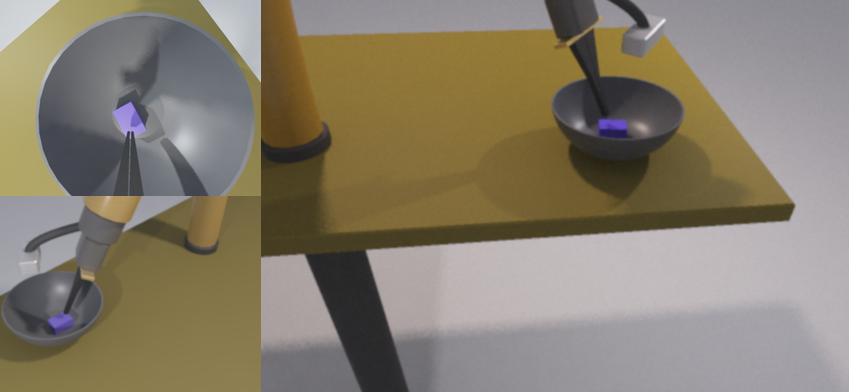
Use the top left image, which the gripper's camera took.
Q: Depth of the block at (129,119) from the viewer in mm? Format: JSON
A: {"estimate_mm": 125}
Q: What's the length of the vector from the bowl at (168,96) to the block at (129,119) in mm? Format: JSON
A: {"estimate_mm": 59}
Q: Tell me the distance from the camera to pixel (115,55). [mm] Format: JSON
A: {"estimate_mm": 120}
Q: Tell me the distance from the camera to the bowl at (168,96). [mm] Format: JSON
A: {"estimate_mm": 140}
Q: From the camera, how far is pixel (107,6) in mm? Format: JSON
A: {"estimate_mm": 147}
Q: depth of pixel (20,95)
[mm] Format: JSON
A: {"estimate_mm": 160}
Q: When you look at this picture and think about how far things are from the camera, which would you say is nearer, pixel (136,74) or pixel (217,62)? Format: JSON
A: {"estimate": "pixel (217,62)"}
